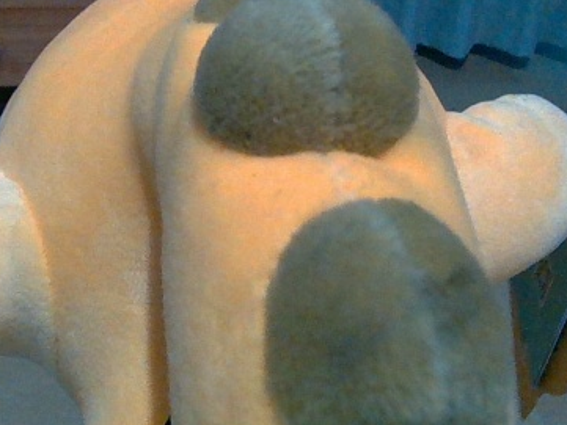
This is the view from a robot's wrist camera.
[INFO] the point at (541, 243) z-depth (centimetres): 14.7
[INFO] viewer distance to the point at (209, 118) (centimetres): 6.9
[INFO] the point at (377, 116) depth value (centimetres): 6.9
